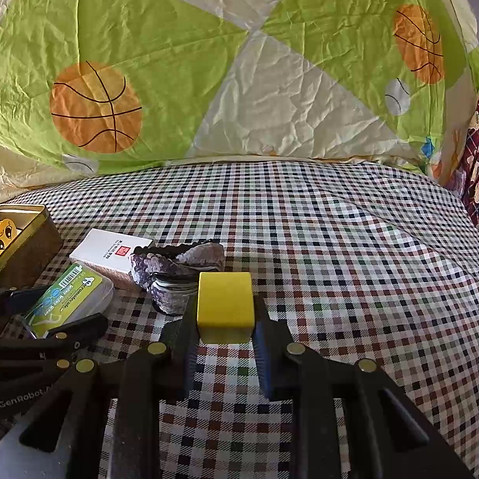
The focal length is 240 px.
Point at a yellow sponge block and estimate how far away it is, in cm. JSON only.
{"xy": [226, 316], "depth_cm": 9.8}
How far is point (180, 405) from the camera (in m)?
0.116
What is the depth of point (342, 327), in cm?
14.9
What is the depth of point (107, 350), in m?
0.145
